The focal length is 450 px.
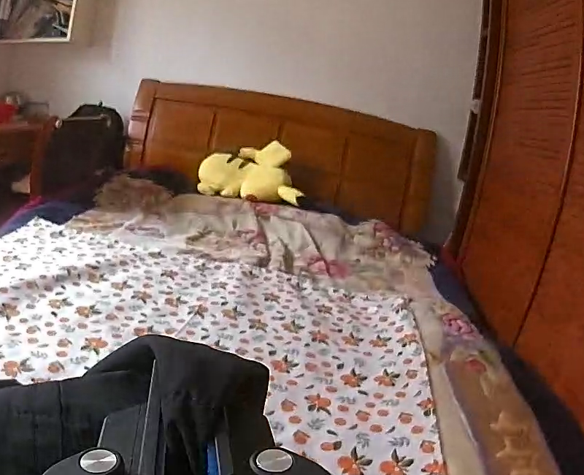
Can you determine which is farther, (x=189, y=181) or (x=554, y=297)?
(x=189, y=181)

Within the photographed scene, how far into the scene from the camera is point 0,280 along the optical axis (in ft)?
2.883

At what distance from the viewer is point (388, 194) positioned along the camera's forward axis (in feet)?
6.867

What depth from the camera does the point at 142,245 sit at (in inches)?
52.50

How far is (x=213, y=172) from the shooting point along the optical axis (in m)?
1.919

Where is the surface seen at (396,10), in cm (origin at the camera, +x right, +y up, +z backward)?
(57.6, 111.3, -200.4)

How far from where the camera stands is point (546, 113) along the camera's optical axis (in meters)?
1.169

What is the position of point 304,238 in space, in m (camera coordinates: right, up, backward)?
(0.046, -0.004, -1.682)

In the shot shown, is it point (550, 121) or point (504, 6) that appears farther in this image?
point (504, 6)

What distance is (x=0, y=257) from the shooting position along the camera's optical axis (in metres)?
1.006

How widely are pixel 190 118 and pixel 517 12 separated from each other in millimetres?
1569

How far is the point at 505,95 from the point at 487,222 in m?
0.487

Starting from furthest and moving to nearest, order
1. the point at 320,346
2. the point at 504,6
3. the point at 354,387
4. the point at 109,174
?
1. the point at 109,174
2. the point at 504,6
3. the point at 320,346
4. the point at 354,387

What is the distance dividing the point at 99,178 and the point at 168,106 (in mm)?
546

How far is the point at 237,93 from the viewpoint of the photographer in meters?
2.093

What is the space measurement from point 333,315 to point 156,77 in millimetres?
1648

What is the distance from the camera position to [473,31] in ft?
6.551
